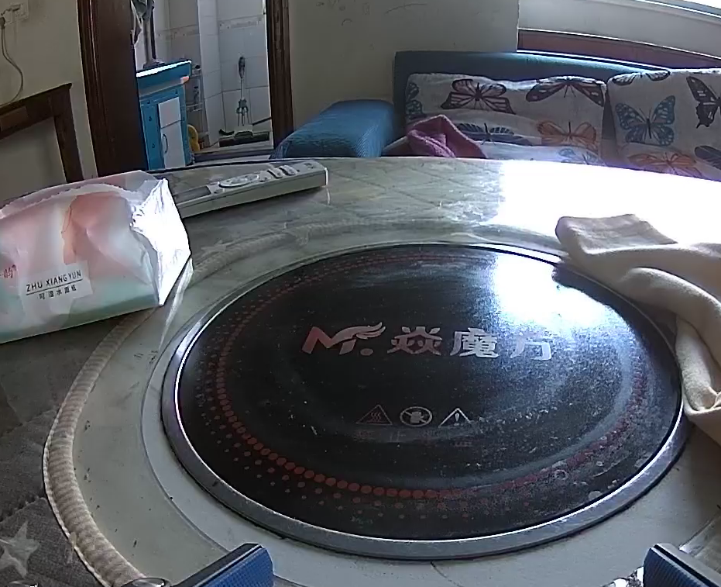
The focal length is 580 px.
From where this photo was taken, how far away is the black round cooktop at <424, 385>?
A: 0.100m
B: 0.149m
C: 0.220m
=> C
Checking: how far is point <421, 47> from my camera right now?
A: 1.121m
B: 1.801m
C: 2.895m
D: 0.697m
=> B
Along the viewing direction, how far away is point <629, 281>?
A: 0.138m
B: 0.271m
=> B
